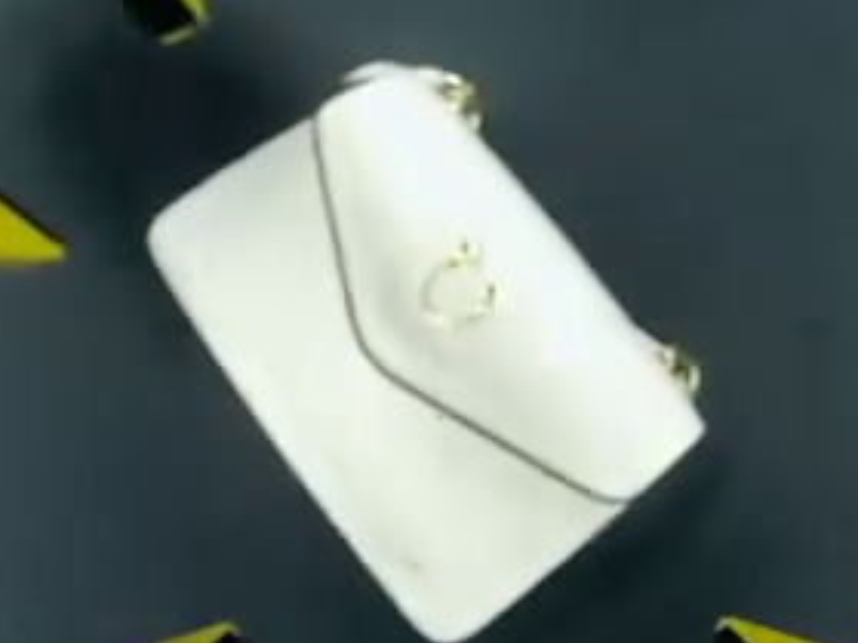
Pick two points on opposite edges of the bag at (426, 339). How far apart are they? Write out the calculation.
Physical size: about 13.0 cm
Opposite edges: (279, 454), (561, 234)
Size in pixels = sqrt((561 - 279)^2 + (454 - 234)^2) = 358 px
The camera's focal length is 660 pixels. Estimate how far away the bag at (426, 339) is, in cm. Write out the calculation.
Depth = focal length * physical size / size in pixels = 660 * 13.0 / 358 = 24.0 cm
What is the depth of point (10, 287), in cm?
29.5
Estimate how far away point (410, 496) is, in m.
0.223
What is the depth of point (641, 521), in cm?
27.8
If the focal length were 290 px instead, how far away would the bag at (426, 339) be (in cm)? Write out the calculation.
Depth = focal length * physical size / size in pixels = 290 * 13.0 / 358 = 10.5 cm
